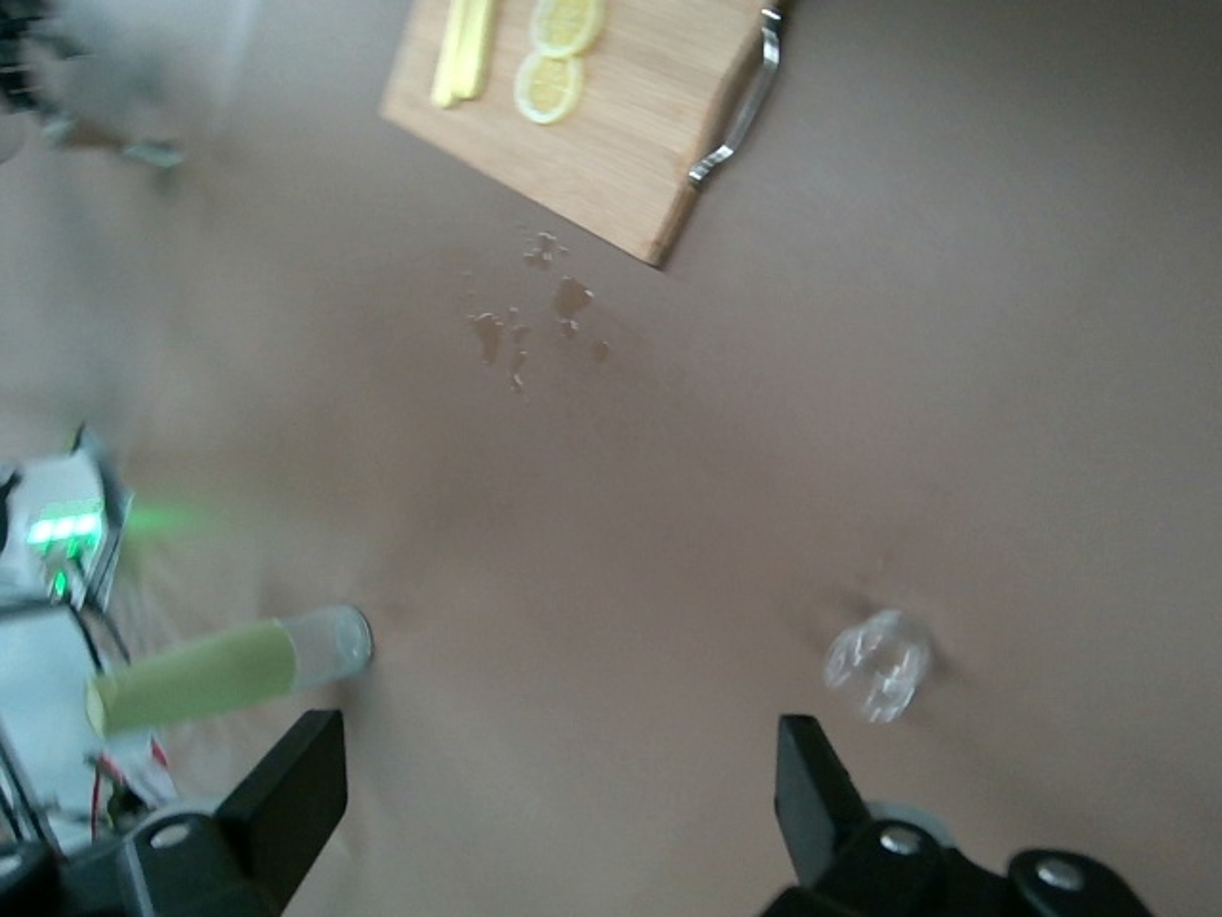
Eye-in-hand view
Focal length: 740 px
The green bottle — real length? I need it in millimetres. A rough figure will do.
243
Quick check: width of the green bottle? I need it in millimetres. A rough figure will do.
67
